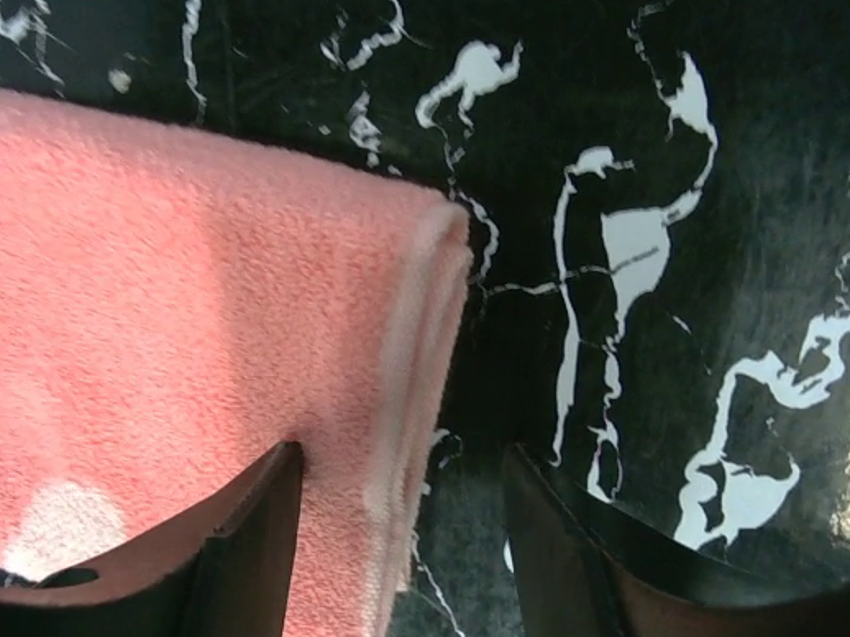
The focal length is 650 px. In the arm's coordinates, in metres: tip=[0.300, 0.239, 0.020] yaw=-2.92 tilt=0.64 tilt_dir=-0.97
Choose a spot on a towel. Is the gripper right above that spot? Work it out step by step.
Towel: at (127, 304)
Going straight down, the gripper lands at: (400, 460)
Offset right in the image ~ -0.059 m
Offset up in the image ~ 0.037 m
Image right, in the arm's axes = (cos(yaw), sin(yaw)) = (cos(-2.92), sin(-2.92)) = (-0.976, -0.220)
Image up, in the arm's axes = (-sin(yaw), cos(yaw)) = (0.220, -0.976)
Move = offset right * image right + offset up * image up = -0.059 * (-0.976, -0.220) + 0.037 * (0.220, -0.976) = (0.066, -0.023) m
Target = tip + move = (0.300, 0.239) + (0.066, -0.023) = (0.366, 0.216) m
Length of the move = sqrt(0.066**2 + (-0.023)**2) = 0.070 m
Lined up (within 0.02 m)? 0.070 >= 0.02, so no
